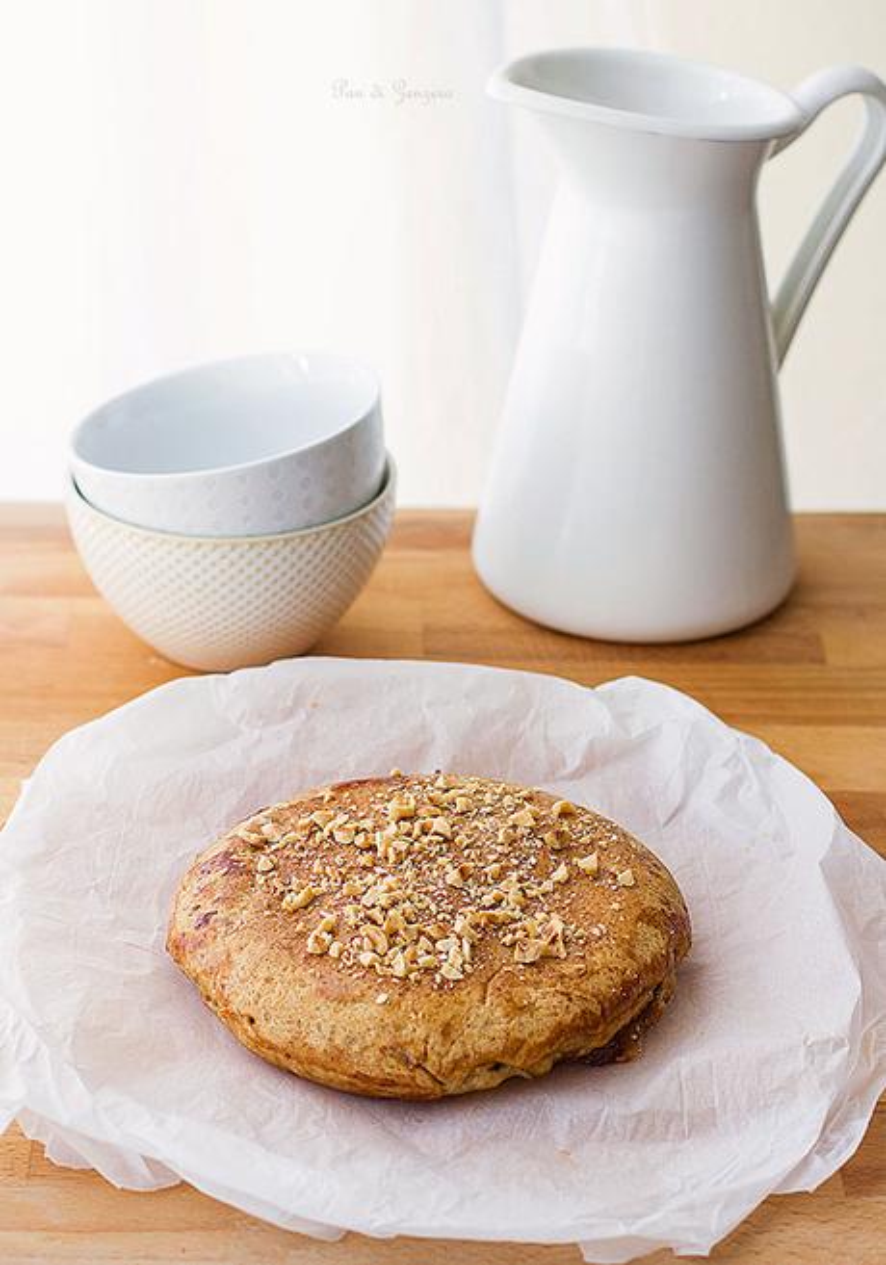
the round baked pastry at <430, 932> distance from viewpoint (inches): 37.8
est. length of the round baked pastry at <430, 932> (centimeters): 20.0
